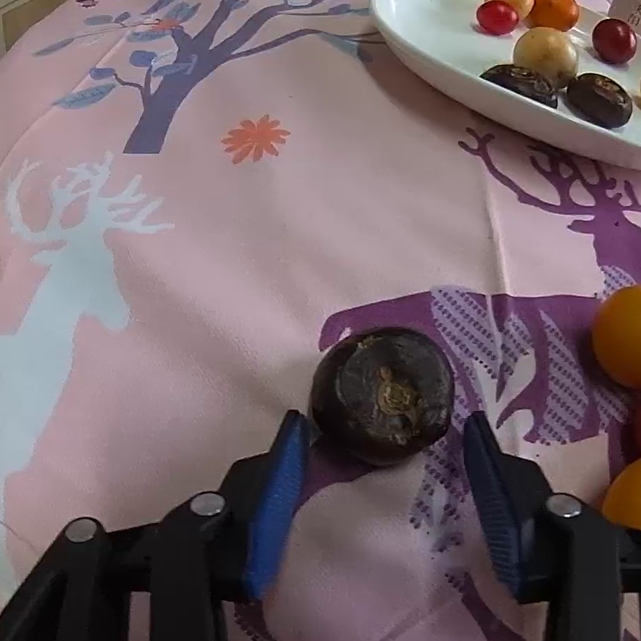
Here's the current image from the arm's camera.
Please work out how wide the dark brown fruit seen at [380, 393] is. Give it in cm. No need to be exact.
4
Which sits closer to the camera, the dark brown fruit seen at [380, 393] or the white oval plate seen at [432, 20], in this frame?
dark brown fruit
